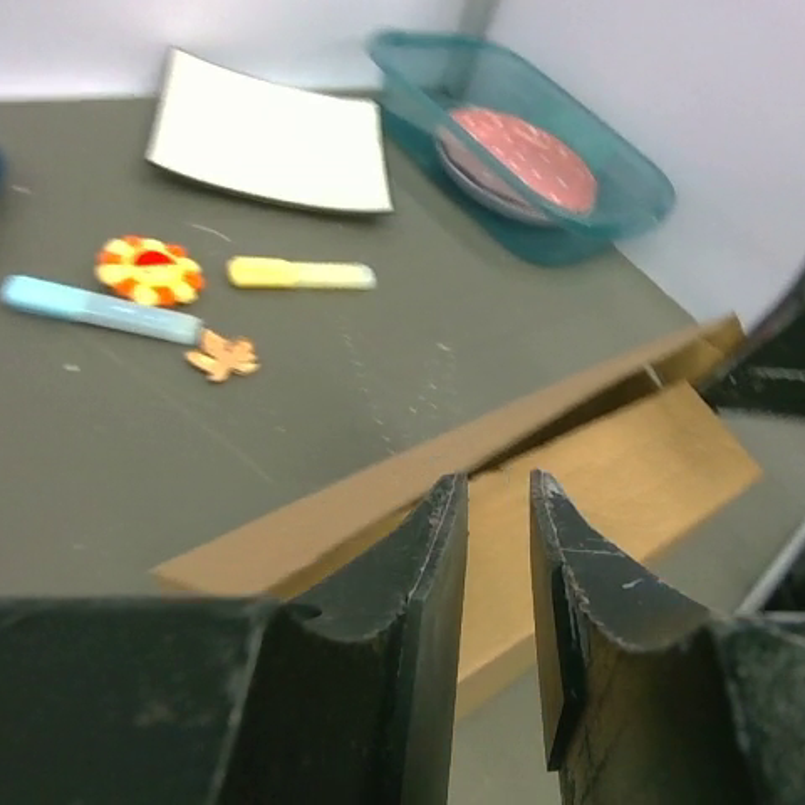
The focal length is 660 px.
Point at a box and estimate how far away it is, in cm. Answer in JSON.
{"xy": [634, 445], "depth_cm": 29.1}
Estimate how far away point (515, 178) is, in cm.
62.8
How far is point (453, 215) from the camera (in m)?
0.70
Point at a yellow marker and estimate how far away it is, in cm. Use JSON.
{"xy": [250, 272], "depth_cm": 51.6}
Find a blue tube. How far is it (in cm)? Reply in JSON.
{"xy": [31, 294], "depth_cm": 42.3}
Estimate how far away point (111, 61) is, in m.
0.62
